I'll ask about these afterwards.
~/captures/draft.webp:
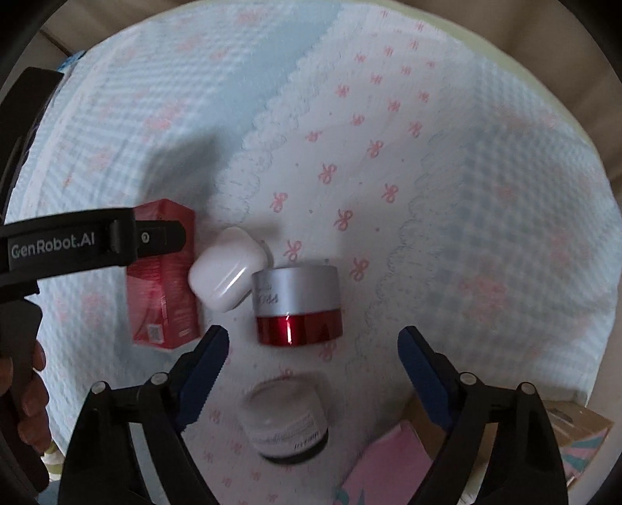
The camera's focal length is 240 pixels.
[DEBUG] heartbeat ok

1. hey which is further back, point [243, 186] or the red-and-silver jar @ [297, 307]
Point [243, 186].
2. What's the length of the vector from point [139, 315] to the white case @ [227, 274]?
Around 0.071 metres.
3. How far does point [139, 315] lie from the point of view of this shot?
Around 0.128 metres.
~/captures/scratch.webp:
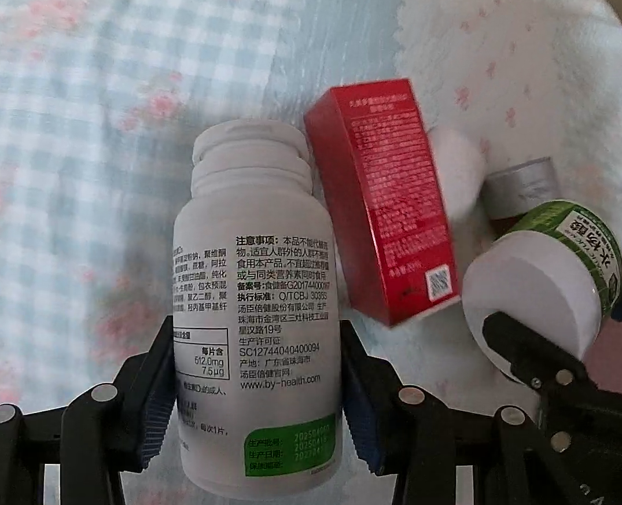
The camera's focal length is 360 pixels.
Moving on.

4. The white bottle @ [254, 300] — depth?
Around 0.090 metres.
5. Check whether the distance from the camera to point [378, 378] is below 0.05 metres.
No.
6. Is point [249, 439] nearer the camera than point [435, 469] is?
No.
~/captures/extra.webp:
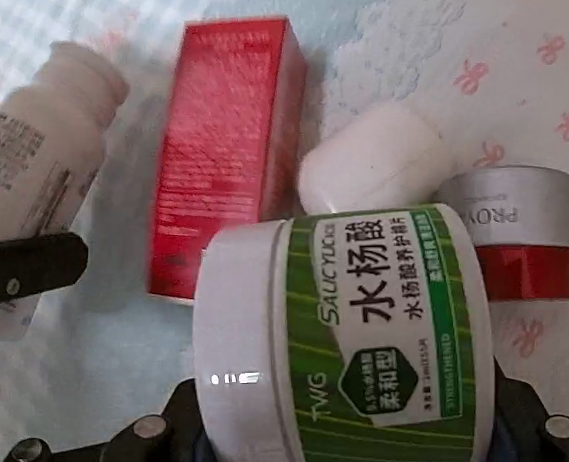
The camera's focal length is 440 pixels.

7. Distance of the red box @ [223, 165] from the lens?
Around 0.138 metres.
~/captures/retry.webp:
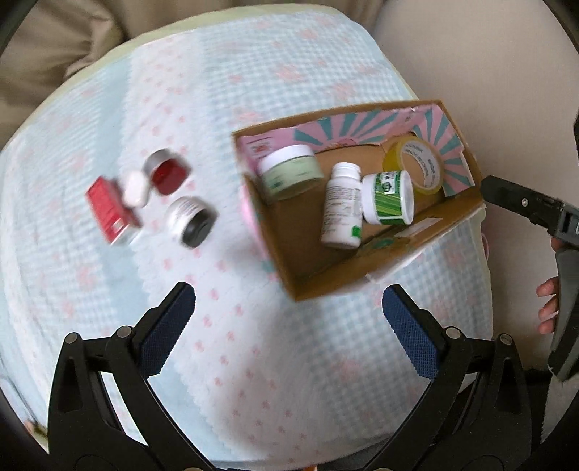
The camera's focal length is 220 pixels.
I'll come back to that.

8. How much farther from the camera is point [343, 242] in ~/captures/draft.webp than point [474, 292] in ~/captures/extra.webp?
0.077 metres.
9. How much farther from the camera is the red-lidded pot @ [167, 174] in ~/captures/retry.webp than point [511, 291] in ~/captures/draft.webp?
0.139 metres.
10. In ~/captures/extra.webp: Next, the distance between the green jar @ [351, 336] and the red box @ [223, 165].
Around 0.080 metres.
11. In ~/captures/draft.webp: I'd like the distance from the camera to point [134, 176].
Around 0.167 metres.
